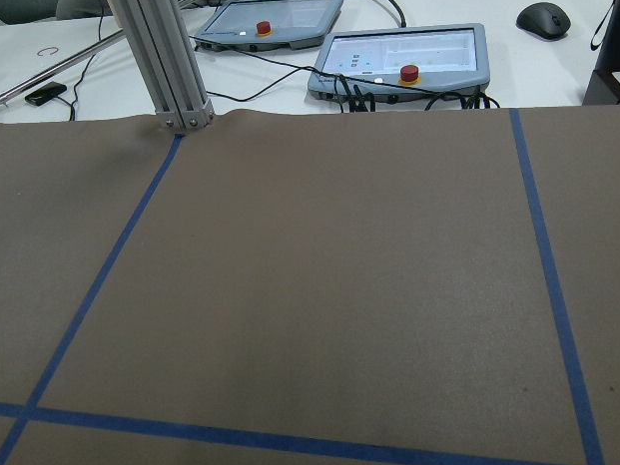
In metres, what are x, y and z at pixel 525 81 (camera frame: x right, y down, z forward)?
(0.354, -0.249, 0.756)

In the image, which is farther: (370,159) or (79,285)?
(370,159)

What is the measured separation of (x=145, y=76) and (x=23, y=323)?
0.306m

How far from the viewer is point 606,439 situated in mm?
284

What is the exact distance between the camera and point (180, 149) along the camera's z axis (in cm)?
56.8

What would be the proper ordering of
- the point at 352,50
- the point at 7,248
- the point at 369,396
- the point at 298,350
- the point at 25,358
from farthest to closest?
the point at 352,50
the point at 7,248
the point at 25,358
the point at 298,350
the point at 369,396

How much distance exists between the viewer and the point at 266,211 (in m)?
0.471

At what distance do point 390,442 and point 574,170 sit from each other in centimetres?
32.4

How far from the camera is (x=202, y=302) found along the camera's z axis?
400mm

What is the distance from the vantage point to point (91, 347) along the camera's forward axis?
0.383 m

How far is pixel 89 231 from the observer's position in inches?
19.08

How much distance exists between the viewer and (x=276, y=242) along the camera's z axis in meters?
0.438

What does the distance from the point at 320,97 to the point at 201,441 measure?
0.614 meters

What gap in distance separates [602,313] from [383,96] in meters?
0.491

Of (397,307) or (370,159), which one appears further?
(370,159)

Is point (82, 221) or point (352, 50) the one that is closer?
point (82, 221)

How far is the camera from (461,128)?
1.711 ft

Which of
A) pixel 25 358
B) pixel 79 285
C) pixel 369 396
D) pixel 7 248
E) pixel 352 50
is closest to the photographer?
pixel 369 396

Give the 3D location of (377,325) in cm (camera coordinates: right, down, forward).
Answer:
(5.3, 7.3, 36.1)

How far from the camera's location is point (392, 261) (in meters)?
0.403

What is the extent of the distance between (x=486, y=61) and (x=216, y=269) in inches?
23.00

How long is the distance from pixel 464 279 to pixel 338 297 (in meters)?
0.105

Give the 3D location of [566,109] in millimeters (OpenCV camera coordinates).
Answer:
(290, -140, 520)
